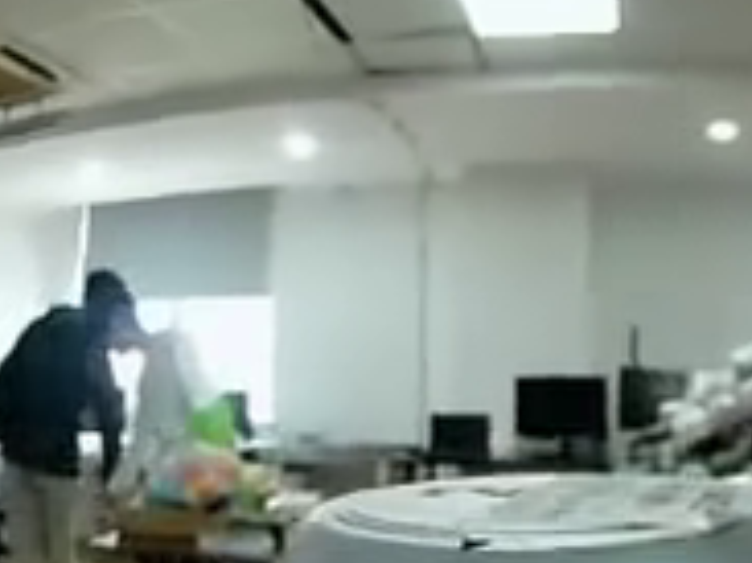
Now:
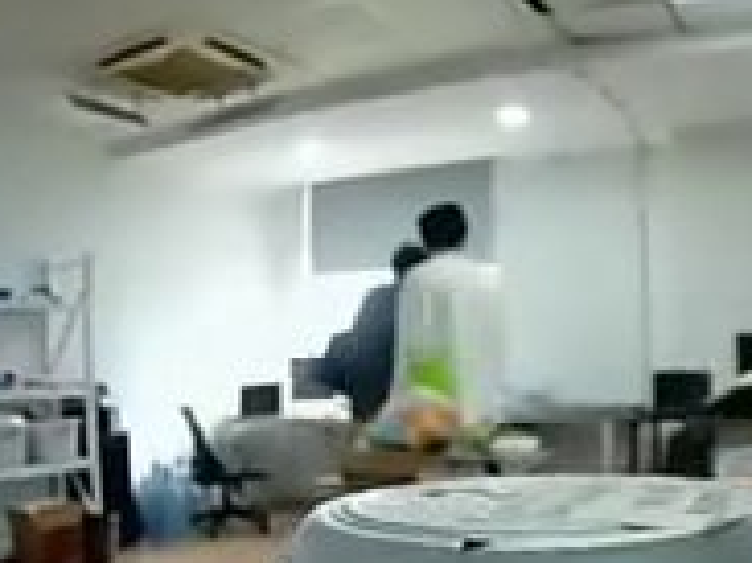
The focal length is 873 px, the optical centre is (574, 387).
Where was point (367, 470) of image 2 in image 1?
[144, 529]
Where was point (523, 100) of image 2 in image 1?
[312, 129]
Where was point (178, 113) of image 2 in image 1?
out of view
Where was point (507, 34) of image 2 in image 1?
[303, 60]
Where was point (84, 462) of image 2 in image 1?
out of view
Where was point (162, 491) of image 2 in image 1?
out of view
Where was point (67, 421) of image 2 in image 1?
out of view
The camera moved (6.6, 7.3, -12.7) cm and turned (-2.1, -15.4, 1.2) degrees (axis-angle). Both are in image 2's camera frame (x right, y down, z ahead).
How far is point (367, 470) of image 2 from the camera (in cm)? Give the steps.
In image 1: (144, 529)
Lens distortion: too large to triangulate
Depth ≈ 232.2 cm
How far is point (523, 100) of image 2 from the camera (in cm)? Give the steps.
In image 1: (312, 129)
Lens distortion: too large to triangulate
Depth ≈ 461.5 cm
